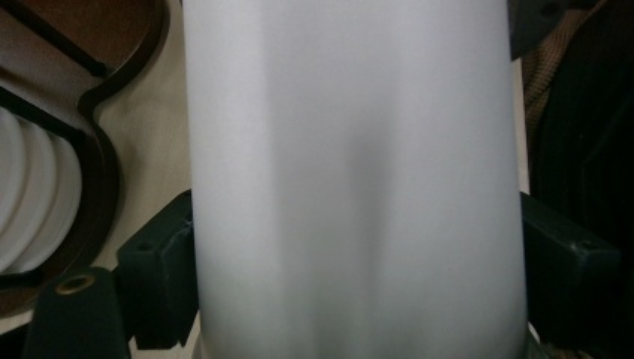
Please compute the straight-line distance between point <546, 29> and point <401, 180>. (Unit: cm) 5.4 cm.
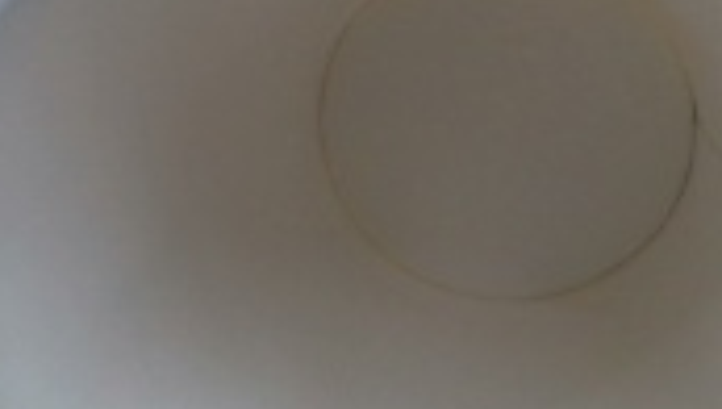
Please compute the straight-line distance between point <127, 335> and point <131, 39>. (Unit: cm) 2.8 cm.
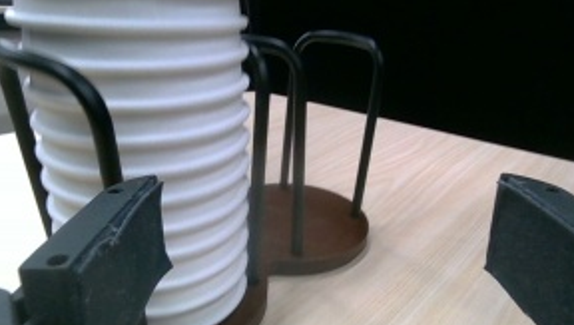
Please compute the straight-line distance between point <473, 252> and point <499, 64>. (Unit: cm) 59.4 cm.
